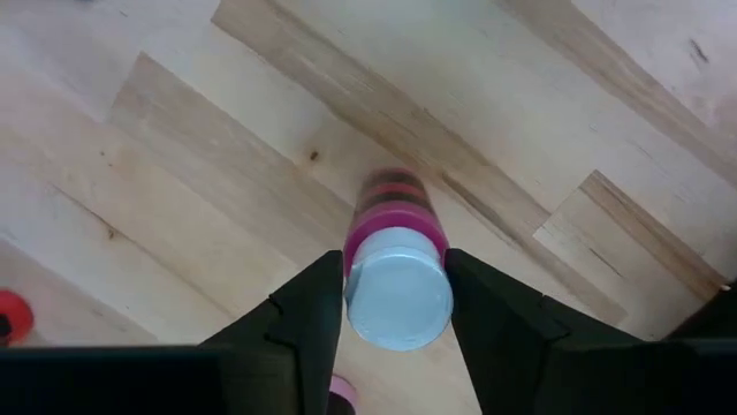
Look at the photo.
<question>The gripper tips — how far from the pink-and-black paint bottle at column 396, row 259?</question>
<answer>around 2.1 cm</answer>
